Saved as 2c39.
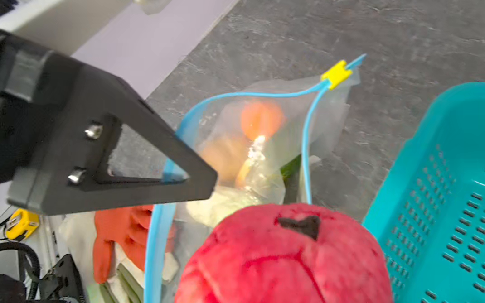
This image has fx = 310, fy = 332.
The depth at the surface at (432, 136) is 8.8 inches.
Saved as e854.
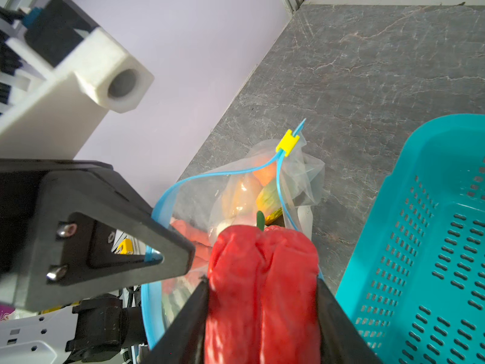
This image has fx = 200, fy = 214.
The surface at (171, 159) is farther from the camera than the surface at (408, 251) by 17.8 inches.
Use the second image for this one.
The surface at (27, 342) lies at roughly 12.3 inches from the camera.
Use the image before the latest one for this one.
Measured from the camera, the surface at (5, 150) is 5.4 inches away.
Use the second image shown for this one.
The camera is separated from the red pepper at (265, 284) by 3.4 inches.
